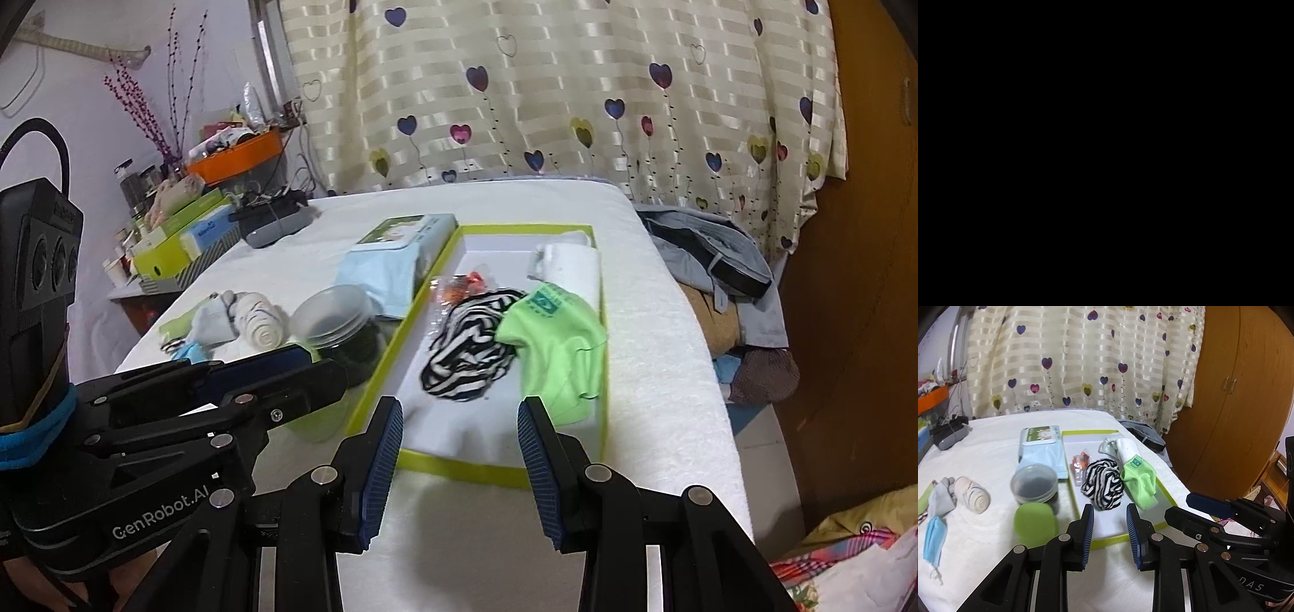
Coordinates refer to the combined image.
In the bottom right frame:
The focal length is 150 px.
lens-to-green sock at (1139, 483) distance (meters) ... 0.244
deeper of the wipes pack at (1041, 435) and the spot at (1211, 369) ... spot at (1211, 369)
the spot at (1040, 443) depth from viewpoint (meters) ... 0.243
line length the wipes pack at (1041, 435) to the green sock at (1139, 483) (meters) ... 0.198
